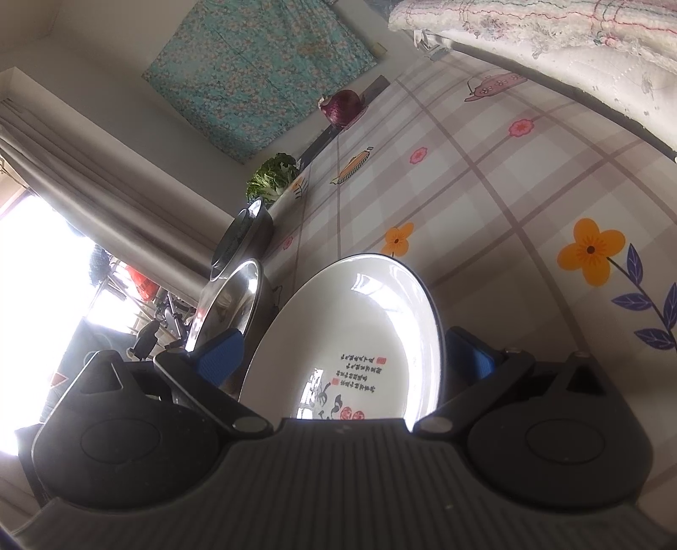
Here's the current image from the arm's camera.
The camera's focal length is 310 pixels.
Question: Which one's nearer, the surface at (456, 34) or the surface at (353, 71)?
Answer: The surface at (456, 34).

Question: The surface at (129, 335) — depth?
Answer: 2.16 m.

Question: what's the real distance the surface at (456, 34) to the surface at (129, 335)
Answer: 2.83 m.

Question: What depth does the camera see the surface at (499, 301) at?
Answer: 0.14 m.

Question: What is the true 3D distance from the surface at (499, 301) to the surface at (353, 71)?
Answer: 2.07 m.

